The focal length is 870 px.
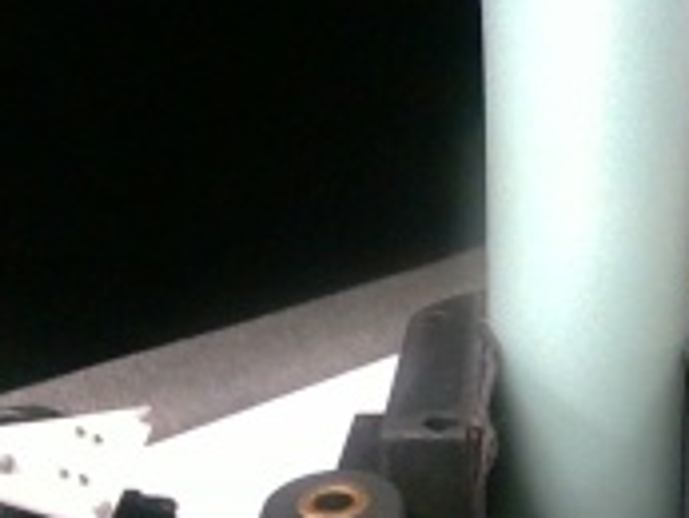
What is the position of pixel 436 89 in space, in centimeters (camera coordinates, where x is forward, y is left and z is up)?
(141.5, -15.3, 27.1)

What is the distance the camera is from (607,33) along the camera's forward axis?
0.080 metres

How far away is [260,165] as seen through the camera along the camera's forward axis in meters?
1.363

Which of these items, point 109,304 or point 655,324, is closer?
point 655,324

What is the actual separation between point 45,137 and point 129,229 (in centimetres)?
17.5

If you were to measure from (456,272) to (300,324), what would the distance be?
30.6 centimetres

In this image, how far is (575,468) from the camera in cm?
8.5

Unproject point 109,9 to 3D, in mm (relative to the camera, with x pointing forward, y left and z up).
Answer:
(1172, 284, 308)

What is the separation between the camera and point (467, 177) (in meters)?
1.523

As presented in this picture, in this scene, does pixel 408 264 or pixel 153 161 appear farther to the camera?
pixel 408 264

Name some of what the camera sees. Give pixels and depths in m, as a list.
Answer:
- handle [603,213]: 0.083 m

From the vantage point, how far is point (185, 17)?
1.212 meters

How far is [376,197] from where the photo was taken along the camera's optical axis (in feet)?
4.816

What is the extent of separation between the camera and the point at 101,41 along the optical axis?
118.9 centimetres

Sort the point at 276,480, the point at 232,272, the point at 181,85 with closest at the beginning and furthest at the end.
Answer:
the point at 276,480 < the point at 181,85 < the point at 232,272

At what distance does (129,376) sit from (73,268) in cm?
28.2

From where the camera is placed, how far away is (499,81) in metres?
0.088

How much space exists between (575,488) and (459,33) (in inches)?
53.84
